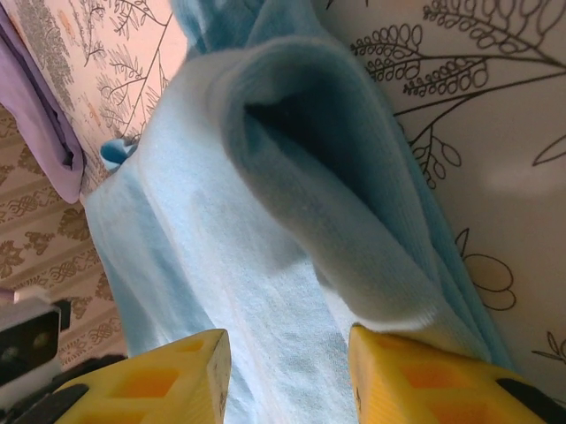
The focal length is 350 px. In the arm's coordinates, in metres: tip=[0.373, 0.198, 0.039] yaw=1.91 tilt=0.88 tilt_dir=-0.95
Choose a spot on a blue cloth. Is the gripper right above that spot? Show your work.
Blue cloth: pixel (270, 187)
Going straight down, the gripper lands at: (332, 308)
Offset right in the picture ≈ -0.009 m
Offset up in the picture ≈ 0.044 m
Picture right, in the arm's axes = (cos(yaw), sin(yaw)) = (cos(1.91), sin(1.91)) = (-0.333, 0.943)
Picture up, in the arm's axes = (-sin(yaw), cos(yaw)) = (-0.943, -0.333)
Move = offset right × picture right + offset up × picture up = -0.009 × (-0.333, 0.943) + 0.044 × (-0.943, -0.333) = (-0.038, -0.023) m
Goal = tip + move = (0.373, 0.198) + (-0.038, -0.023) = (0.335, 0.175) m
Distance to move = √((-0.038)² + (-0.023)²) = 0.044 m
Lined up (within 0.02 m)? 0.044 ≥ 0.02, so no
